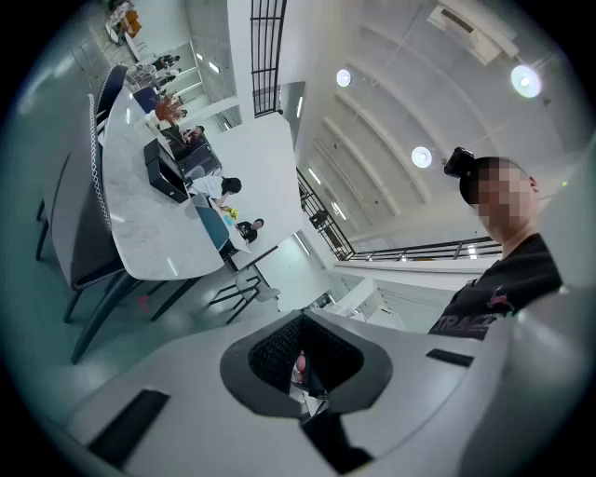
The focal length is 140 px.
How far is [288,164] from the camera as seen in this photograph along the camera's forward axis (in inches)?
137.98

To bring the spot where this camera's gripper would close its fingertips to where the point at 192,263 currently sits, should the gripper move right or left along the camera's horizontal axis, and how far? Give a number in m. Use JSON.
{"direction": "left", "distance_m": 0.405}

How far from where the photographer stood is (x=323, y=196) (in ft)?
21.88

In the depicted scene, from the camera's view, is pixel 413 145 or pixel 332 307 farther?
pixel 413 145

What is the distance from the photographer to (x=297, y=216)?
350.4 centimetres

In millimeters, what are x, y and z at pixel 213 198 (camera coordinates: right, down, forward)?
(-1065, -516, 1545)

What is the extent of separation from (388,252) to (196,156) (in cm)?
554.5

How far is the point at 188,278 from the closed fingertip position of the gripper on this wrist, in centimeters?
45.0

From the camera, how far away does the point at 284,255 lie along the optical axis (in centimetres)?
542.2

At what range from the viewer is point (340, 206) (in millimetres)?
6730

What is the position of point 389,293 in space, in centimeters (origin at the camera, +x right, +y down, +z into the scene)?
(196.8, 115.2, 268.6)

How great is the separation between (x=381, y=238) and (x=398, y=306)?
3.24m

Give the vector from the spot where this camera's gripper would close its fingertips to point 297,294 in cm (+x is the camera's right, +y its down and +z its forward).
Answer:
(-10.6, 212.5, 532.0)

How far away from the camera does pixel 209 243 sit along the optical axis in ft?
2.40

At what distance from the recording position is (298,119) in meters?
4.55

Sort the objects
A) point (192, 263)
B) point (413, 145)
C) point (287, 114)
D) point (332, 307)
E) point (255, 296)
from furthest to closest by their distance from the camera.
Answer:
point (287, 114), point (413, 145), point (332, 307), point (255, 296), point (192, 263)

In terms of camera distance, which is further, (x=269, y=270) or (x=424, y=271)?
(x=269, y=270)

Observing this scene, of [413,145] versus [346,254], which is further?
[346,254]

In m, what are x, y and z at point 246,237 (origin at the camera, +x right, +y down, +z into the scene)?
(-0.991, -0.065, 2.505)

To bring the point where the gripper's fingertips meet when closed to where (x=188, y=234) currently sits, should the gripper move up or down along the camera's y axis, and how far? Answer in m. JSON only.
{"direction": "up", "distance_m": 0.082}

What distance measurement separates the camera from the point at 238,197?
313.1 cm

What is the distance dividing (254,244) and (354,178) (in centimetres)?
496.0

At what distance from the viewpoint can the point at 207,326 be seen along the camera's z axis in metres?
1.23

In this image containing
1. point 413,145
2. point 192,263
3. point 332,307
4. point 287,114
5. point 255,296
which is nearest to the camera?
point 192,263

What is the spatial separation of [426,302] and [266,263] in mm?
4837

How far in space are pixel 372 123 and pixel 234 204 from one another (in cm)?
493.5

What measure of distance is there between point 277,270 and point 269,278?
1.404 ft
